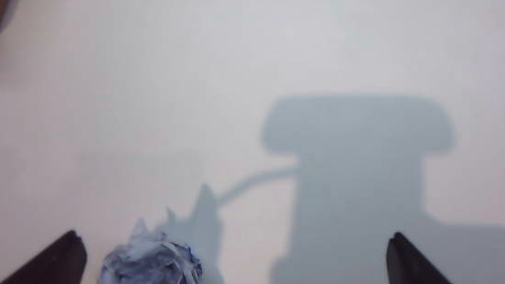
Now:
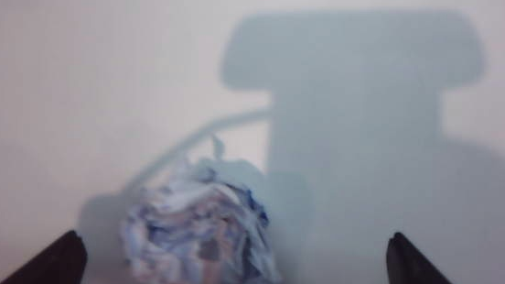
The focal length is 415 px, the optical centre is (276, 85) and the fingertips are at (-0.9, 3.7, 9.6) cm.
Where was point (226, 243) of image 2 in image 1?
out of view
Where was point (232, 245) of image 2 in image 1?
out of view
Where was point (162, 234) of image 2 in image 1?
[126, 279]
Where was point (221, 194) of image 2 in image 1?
[168, 250]
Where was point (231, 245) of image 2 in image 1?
out of view
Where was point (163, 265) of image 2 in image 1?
out of view
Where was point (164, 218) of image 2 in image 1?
[127, 266]
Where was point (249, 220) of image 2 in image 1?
[186, 269]
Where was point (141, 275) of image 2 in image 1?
out of view
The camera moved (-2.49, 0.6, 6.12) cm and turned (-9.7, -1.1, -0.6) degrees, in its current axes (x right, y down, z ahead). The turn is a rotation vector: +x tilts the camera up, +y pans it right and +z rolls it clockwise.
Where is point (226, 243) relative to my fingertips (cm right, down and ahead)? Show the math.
Match in image 1: out of view, so can't triangulate
Estimated depth ~ 10.9 cm
Right of the camera = (x - centre x) * depth / focal length = (226 - 276) * 10.9 / 415 = -1.3 cm
Down from the camera = (y - centre y) * depth / focal length = (243 - 85) * 10.9 / 415 = 4.1 cm
Offset = (right, down, depth) - fingertips = (-1.3, 4.1, 10.9) - (-0.9, 3.7, 9.6) = (-0.4, 0.4, 1.3) cm
Between the fingers? maybe
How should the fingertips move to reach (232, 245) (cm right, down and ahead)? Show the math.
Match in image 1: out of view, so can't triangulate
Estimated depth ~ 10.9 cm
Right of the camera = (x - centre x) * depth / focal length = (232 - 276) * 10.9 / 415 = -1.2 cm
Down from the camera = (y - centre y) * depth / focal length = (245 - 85) * 10.9 / 415 = 4.2 cm
Offset = (right, down, depth) - fingertips = (-1.2, 4.2, 10.9) - (-0.9, 3.7, 9.6) = (-0.3, 0.5, 1.3) cm
Between the fingers? maybe
